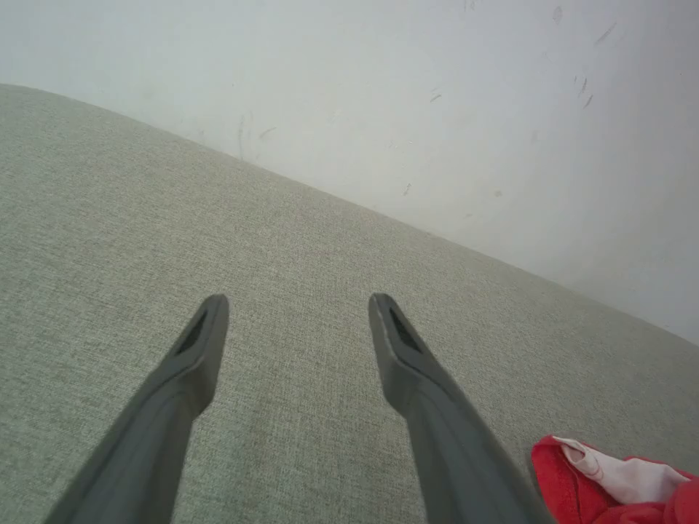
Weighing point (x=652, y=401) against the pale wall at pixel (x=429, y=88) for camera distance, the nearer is point (x=652, y=401).
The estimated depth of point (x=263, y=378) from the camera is 18.7 centimeters.
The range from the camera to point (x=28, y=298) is 16.7 centimeters.
